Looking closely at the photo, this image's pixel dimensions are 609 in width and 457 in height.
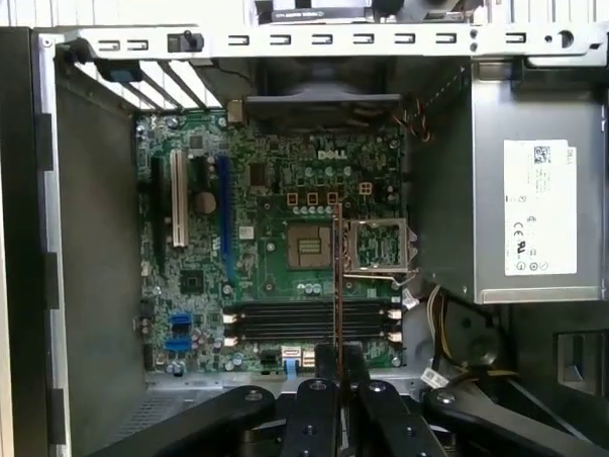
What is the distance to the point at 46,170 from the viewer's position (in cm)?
22.1

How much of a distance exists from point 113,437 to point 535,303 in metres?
0.359

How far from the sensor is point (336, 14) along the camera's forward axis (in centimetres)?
30.4

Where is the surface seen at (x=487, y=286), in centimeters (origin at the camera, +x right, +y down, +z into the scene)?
(10.7, 3.4, 23.0)

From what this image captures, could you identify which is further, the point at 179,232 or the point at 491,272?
the point at 179,232

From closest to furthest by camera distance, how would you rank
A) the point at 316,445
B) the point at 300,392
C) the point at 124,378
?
the point at 316,445 → the point at 300,392 → the point at 124,378

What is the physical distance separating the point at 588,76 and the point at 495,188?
7.7 centimetres

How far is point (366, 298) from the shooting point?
37.0 cm

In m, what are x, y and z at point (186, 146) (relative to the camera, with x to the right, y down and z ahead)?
(-0.109, -0.076, 0.370)

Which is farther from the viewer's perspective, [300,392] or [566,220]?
[566,220]

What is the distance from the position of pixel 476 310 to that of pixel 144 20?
421 mm

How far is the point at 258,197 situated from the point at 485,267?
0.693 ft

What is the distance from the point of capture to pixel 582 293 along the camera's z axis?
9.05 inches

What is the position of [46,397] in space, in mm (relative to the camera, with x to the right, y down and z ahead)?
(-144, 95, 222)

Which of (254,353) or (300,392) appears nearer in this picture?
(300,392)

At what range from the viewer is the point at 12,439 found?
0.216 m

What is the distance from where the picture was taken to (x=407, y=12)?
1.227ft

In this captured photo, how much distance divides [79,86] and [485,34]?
0.267 m

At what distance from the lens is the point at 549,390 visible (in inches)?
11.86

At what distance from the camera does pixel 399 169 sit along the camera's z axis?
0.370 meters

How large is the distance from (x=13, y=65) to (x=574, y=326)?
0.379 meters

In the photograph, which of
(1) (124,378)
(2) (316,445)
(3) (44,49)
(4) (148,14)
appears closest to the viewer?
(2) (316,445)

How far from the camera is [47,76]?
0.220 meters
